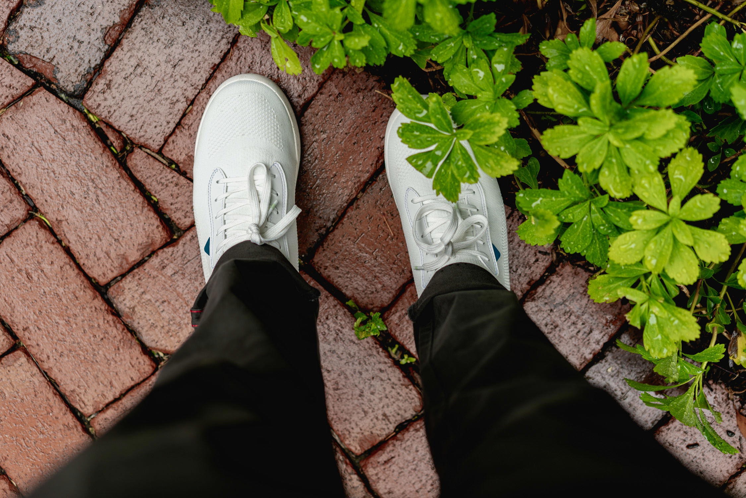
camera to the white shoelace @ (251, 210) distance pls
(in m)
0.526 m
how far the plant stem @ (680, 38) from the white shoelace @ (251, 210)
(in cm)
43.9 cm
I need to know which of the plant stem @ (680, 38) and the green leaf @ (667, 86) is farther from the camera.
the plant stem
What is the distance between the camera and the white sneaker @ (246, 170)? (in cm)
56.1 cm
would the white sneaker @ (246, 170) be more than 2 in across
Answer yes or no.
yes
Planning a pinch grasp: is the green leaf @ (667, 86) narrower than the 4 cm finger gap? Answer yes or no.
yes
